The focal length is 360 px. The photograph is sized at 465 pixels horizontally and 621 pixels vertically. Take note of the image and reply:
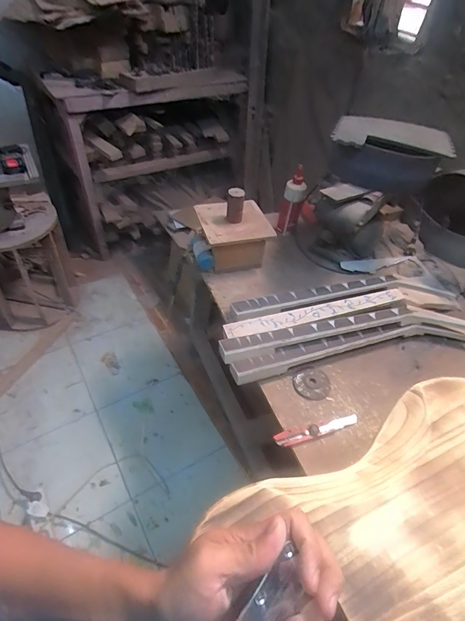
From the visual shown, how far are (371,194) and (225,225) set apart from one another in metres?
0.397

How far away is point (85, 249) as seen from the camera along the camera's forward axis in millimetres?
2182

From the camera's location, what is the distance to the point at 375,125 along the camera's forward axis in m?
0.939

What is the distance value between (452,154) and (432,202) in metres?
0.451

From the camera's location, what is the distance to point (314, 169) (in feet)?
6.677

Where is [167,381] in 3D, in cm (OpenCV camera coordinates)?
(-29.5, 32.2, 162.0)

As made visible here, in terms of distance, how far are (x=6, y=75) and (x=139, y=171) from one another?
0.728m

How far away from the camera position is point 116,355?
169.2 centimetres

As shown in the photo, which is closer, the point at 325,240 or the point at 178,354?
the point at 325,240

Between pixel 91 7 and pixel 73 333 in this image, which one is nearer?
pixel 91 7

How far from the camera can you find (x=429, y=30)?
1140 mm

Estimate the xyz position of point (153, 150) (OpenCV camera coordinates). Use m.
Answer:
(-0.415, -0.840, 1.883)

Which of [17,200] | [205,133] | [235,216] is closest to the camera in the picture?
[235,216]

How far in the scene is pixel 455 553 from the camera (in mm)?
359

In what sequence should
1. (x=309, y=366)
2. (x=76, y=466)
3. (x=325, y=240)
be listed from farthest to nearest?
(x=76, y=466)
(x=325, y=240)
(x=309, y=366)

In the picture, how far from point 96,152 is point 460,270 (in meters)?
1.638

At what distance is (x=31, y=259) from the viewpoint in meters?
1.819

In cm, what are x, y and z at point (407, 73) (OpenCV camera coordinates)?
(62.9, -85.4, 129.1)

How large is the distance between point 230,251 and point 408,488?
0.784 m

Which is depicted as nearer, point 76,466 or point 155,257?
point 76,466

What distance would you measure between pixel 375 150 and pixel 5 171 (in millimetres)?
1223

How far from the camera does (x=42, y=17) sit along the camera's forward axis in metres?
1.327

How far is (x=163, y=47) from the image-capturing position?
1778mm
